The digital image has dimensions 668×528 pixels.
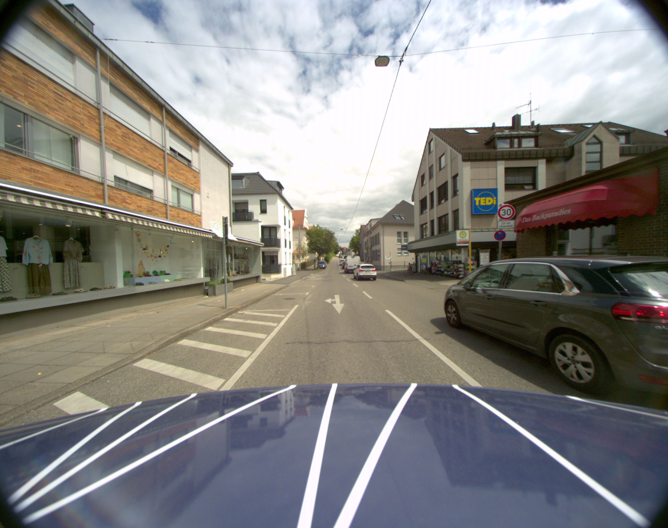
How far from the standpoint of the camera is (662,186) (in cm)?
563

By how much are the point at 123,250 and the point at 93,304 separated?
9.81 feet

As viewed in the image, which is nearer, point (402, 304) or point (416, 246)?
point (402, 304)

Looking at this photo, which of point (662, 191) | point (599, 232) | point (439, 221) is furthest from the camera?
point (439, 221)

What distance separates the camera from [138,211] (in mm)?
10609

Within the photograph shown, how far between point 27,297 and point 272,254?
22.5 metres

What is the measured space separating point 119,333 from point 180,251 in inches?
262

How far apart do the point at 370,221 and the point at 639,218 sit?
47083 millimetres

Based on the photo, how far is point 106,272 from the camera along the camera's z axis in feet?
24.1

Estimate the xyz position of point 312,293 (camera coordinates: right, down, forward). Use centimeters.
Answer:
(-134, 163, 1412)

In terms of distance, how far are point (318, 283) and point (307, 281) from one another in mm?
3124

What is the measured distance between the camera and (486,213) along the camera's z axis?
18844 mm

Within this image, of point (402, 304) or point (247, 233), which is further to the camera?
point (247, 233)

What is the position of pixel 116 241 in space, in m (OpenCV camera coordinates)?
(-6.93, -0.80, 7.43)

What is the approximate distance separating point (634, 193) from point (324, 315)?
8.88 m

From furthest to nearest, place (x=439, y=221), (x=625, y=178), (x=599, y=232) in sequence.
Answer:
1. (x=439, y=221)
2. (x=599, y=232)
3. (x=625, y=178)

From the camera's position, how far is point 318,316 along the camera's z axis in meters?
7.85

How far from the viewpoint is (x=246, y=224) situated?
26029 mm

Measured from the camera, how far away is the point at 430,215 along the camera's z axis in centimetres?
2623

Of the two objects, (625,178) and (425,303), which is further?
(425,303)

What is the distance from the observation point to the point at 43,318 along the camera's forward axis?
17.6ft

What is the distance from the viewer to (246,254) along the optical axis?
1920cm

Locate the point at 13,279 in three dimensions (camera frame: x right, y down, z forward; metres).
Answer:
(-7.38, 0.29, 5.38)
